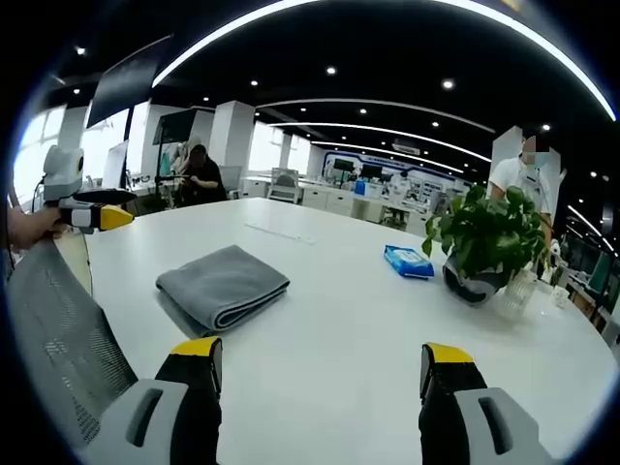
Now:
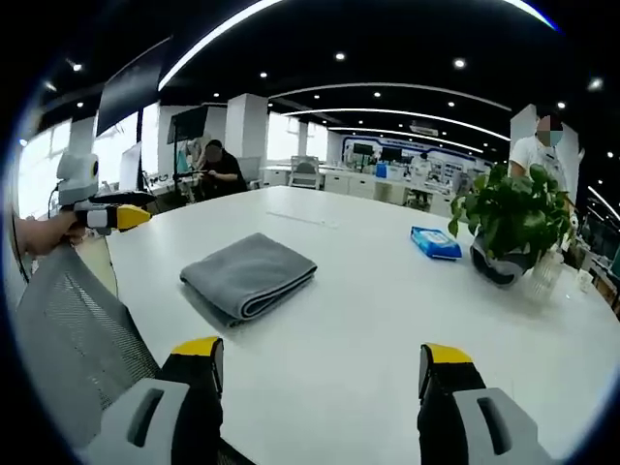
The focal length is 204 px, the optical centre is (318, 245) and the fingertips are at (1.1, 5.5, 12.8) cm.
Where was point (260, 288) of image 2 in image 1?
[234, 300]
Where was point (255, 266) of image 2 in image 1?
[230, 278]
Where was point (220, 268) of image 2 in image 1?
[196, 278]
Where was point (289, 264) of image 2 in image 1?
[262, 278]
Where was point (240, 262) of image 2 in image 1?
[216, 273]
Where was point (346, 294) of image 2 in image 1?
[318, 309]
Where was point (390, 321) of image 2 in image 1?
[363, 336]
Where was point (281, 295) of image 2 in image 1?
[254, 308]
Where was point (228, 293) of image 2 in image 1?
[202, 303]
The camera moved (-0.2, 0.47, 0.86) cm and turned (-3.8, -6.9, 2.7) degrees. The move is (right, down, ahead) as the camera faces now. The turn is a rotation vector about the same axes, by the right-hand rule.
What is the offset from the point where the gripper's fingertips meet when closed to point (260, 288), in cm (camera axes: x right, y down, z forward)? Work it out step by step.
Same point in image 1: (234, 300)
Lens distortion: small
Corrected for the turn = (234, 300) rotated by (3.8, 6.9, -2.7) degrees = (265, 287)
Disparity in x = 265 - 260 = 5 px, too small to triangulate
Estimated depth ≈ 26.9 cm
Right of the camera ≈ -7.9 cm
Down from the camera ≈ 5.9 cm
Offset = (right, down, depth) - fingertips = (-7.9, 5.9, 26.9) - (1.1, 5.5, 12.8) = (-9.0, 0.4, 14.1) cm
Would closing now pinch that exact spot? no
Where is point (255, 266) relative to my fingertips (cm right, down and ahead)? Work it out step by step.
Same point in image 1: (230, 278)
Lens distortion: small
Corrected for the turn = (230, 278) rotated by (3.8, 6.9, -2.7) degrees = (260, 266)
Disparity in x = 260 - 255 = 5 px, too small to triangulate
Estimated depth ≈ 31.5 cm
Right of the camera ≈ -10.1 cm
Down from the camera ≈ 3.4 cm
Offset = (right, down, depth) - fingertips = (-10.1, 3.4, 31.5) - (1.1, 5.5, 12.8) = (-11.2, -2.1, 18.7) cm
Would closing now pinch that exact spot? no
